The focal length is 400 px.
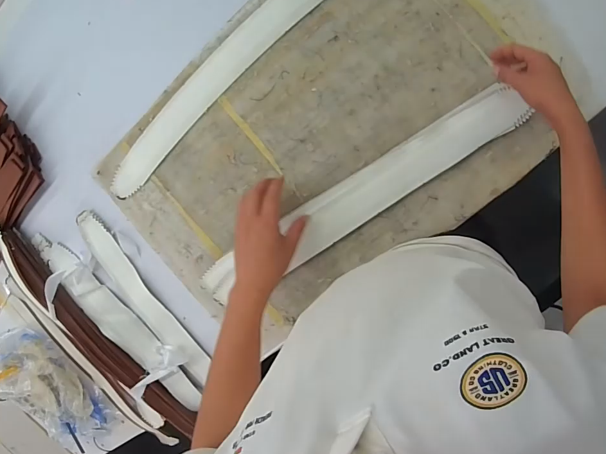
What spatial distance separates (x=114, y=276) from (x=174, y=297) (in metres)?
0.116

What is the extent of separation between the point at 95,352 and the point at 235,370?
15.08 inches

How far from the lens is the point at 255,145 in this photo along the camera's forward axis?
56.5 centimetres

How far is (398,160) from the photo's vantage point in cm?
53.6

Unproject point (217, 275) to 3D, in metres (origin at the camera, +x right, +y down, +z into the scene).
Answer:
(-0.134, 0.075, 0.613)

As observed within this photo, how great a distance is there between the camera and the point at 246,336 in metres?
0.472

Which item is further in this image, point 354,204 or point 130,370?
point 130,370

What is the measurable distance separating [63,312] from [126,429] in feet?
1.173

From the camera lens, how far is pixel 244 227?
20.06 inches

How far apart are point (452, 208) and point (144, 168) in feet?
1.557

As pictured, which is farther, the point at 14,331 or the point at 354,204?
the point at 14,331

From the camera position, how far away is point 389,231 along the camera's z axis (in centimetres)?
58.6

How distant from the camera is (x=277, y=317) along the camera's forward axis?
2.107 feet

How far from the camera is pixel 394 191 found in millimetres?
554

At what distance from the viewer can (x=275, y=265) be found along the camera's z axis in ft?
1.635

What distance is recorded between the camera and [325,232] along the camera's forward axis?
1.918ft

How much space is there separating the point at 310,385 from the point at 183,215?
39.4 cm

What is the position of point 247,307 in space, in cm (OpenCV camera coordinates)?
(-6.7, 9.8, 47.7)

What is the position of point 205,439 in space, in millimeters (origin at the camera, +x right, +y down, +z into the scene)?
(-118, 259, 425)

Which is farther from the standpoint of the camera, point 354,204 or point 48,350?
point 48,350

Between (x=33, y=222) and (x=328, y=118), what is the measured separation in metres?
0.561
